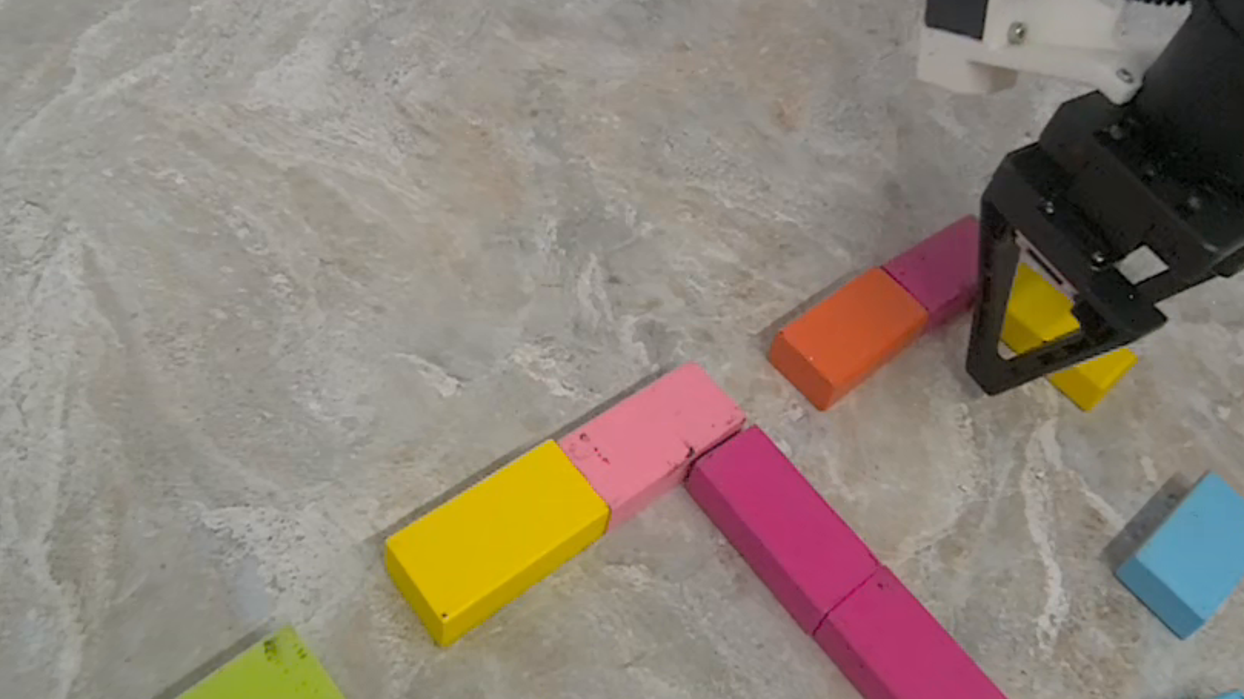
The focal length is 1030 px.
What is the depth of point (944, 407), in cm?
38.8
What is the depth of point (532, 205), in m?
0.411
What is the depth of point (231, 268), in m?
0.362
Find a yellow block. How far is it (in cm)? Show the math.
Location: (526, 520)
Edge pixels: (408, 599), (581, 475)
Apparent span = sqrt((581 - 408)^2 + (599 - 475)^2) = 213 px
True span ≈ 6.1 cm
Distance from the camera = focal length * true span / apparent span = 1030 * 6.1 / 213 = 29.5 cm
